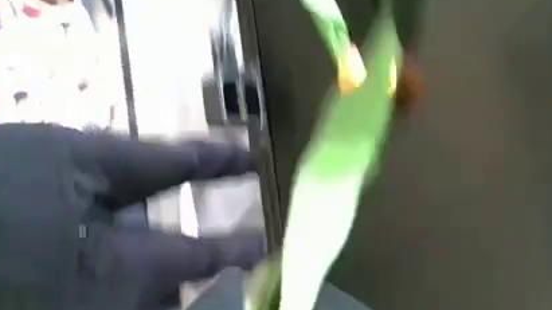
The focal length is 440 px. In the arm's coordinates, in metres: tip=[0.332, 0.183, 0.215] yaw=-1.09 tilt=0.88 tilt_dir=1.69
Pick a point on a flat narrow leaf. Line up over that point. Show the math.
Flat narrow leaf: pixel (325, 211)
Going straight down, the gripper lands at: (529, 223)
Offset right in the image ≈ 0.016 m (measured parallel to the ground, though from here the point appears left of the landing spot)
Offset up in the image ≈ 0.020 m
Image right, in the arm's axes = (cos(yaw), sin(yaw)) = (cos(-1.09), sin(-1.09)) = (0.462, -0.887)
Image up, in the arm's axes = (-sin(yaw), cos(yaw)) = (0.887, 0.462)
Move = offset right × image right + offset up × image up = 0.016 × (0.462, -0.887) + 0.020 × (0.887, 0.462) = (0.025, -0.005) m
Target = tip + move = (0.332, 0.183) + (0.025, -0.005) = (0.357, 0.178) m
Distance to move = √(0.025² + (-0.005)²) = 0.025 m
Lined up before moving (within 0.02 m)? 0.025 ≥ 0.02, so no
